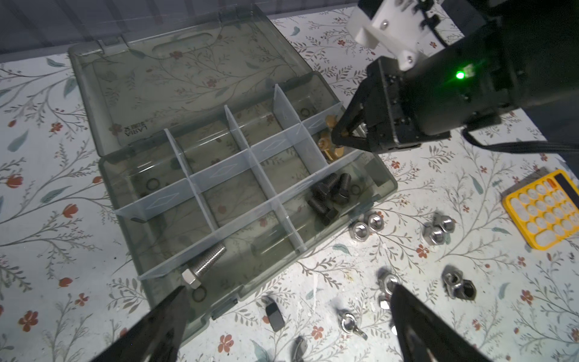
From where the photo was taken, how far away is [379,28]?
185mm

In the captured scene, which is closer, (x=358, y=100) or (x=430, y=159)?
(x=358, y=100)

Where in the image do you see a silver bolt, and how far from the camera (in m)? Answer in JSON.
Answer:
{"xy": [203, 259], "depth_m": 0.230}

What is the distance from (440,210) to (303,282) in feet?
0.782

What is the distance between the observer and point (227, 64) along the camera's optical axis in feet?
1.118

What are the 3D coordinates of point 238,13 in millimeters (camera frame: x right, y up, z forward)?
(-95, 291, 376)

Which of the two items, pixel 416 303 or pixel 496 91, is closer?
pixel 416 303

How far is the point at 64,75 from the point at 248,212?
13.44 inches

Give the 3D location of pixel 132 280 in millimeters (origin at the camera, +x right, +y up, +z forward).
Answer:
(-179, -106, 230)

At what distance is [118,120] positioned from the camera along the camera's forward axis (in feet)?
0.928

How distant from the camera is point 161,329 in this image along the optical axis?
74 mm

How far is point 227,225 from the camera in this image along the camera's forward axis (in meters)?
0.204

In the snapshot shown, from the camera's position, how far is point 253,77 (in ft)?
1.117

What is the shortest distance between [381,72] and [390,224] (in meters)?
0.210

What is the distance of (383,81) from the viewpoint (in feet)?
0.517

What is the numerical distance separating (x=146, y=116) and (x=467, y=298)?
497 mm

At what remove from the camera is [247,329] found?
0.231 m

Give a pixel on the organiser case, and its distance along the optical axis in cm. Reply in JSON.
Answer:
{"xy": [381, 175], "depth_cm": 28.0}

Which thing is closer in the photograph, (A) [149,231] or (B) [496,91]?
(B) [496,91]
